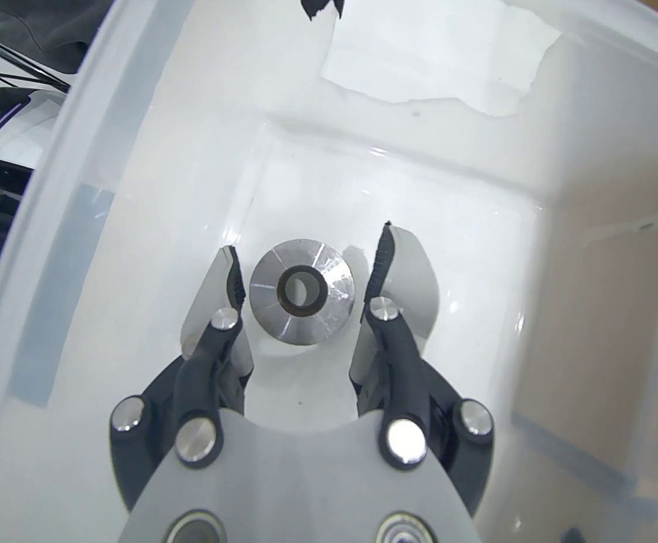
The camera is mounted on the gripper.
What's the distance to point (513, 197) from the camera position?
The depth of point (513, 197) is 0.16 m.
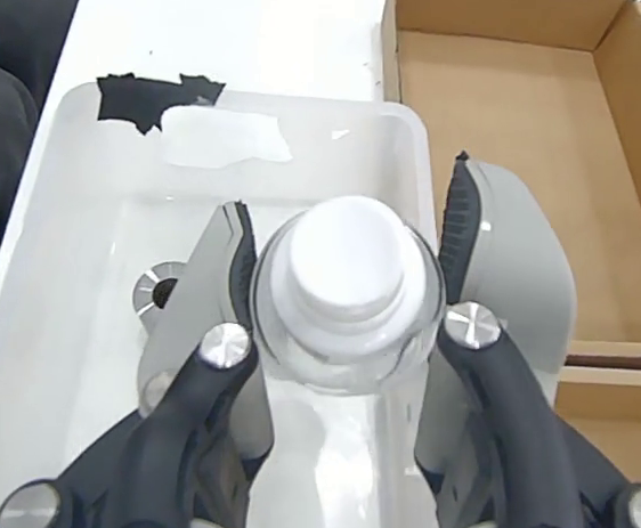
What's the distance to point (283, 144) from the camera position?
The depth of point (283, 144) is 0.33 m.
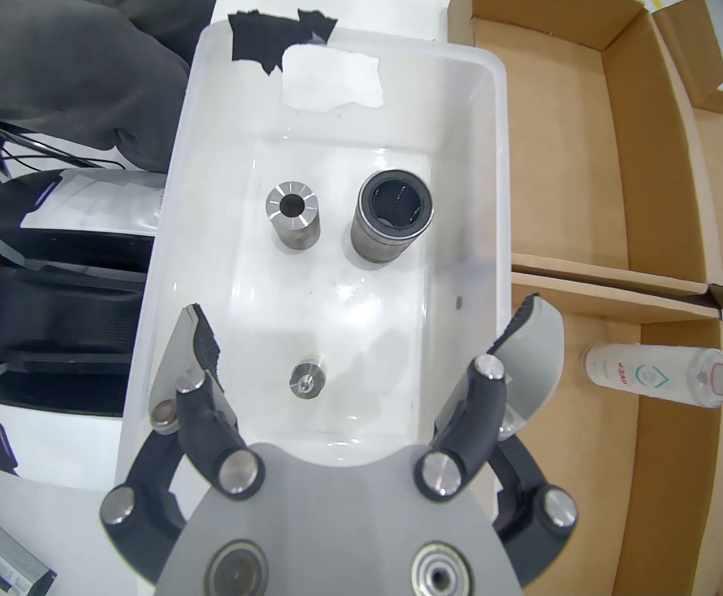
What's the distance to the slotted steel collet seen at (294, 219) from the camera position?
The depth of the slotted steel collet seen at (294, 219) is 0.19 m.
